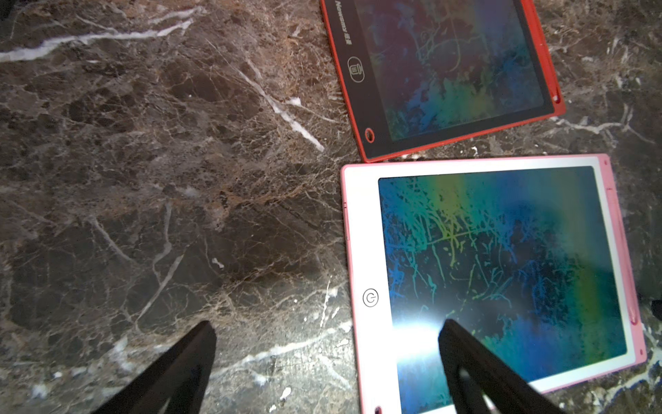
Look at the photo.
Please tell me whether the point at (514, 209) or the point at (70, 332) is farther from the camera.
The point at (514, 209).

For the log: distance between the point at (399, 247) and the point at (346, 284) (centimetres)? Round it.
5 cm.

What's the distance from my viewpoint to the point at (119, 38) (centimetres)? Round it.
16 cm.

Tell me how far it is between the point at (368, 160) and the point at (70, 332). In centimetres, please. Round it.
22 cm.

